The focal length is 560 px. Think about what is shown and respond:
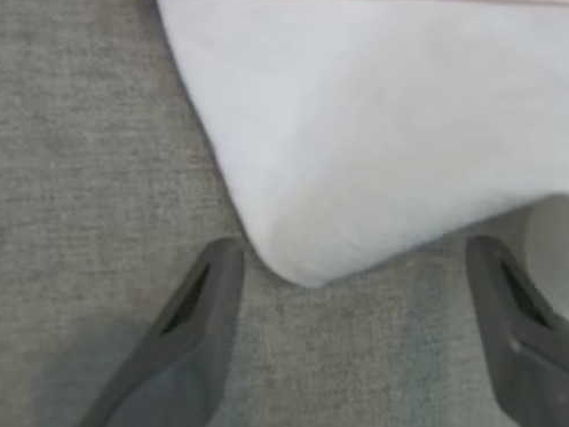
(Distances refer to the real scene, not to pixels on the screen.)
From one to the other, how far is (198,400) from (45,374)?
3.5 cm

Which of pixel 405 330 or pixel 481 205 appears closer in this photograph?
pixel 481 205

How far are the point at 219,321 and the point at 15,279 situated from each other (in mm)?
38

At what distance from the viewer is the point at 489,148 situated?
9.2 cm

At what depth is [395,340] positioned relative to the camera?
116mm

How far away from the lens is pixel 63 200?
10.4 centimetres

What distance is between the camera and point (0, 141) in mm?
103

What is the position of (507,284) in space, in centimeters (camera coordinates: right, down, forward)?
(3.5, 1.1, 8.6)

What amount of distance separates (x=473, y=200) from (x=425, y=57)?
0.112 feet

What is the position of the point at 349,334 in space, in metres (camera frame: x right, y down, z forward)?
(0.013, 0.025, 0.114)

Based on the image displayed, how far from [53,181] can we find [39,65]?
21mm

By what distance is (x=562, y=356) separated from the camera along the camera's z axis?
0.07m

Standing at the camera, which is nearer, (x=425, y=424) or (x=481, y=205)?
(x=481, y=205)

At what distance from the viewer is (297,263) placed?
0.342 feet

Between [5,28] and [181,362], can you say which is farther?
[5,28]

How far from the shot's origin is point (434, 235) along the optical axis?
0.314 ft

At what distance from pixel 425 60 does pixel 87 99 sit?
6.3cm

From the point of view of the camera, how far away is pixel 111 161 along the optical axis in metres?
0.11

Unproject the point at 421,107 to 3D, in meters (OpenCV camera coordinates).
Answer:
(0.026, -0.020, 0.103)

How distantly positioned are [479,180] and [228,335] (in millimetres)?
47

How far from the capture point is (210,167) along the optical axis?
0.11 m
